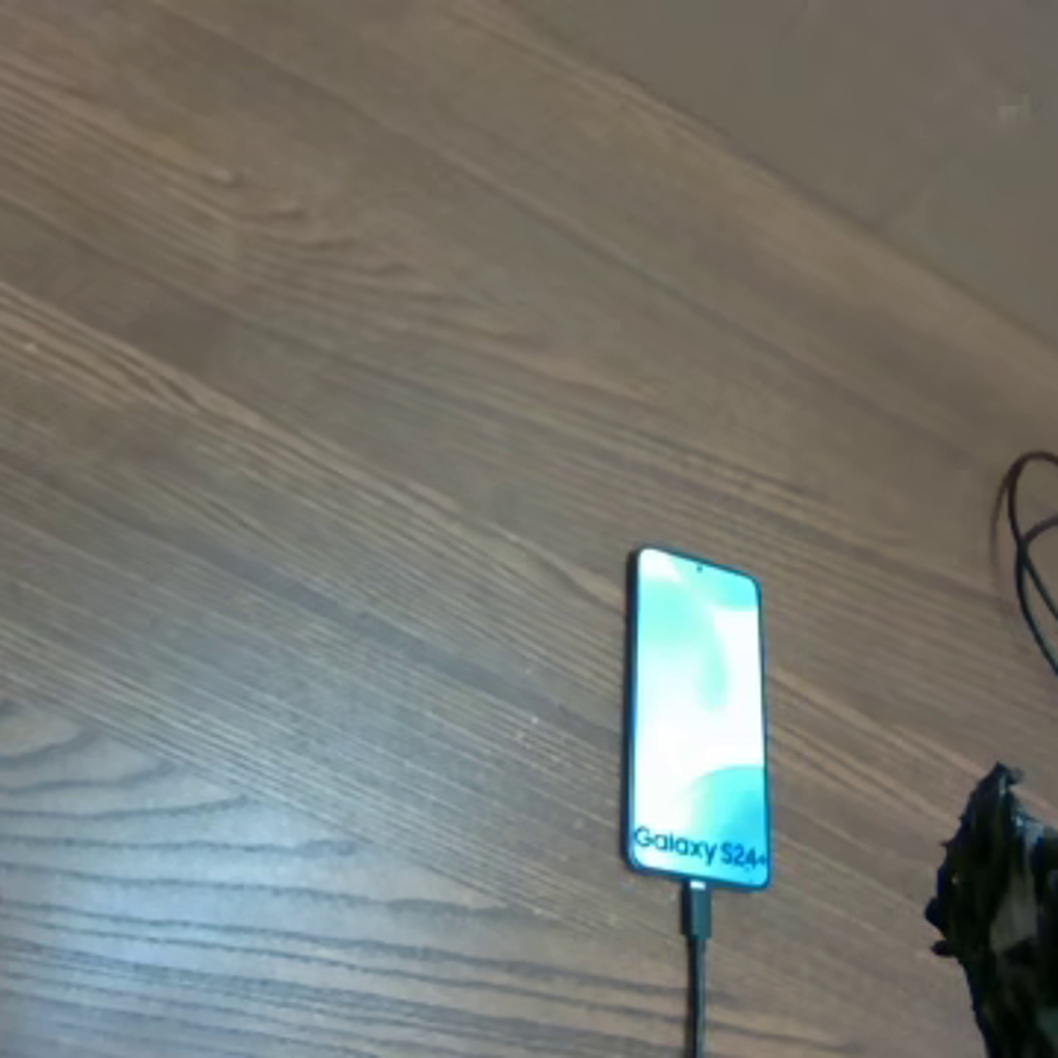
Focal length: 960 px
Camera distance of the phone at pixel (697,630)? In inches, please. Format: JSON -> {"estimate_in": 18.6}
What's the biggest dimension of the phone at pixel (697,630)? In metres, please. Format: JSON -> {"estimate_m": 0.154}
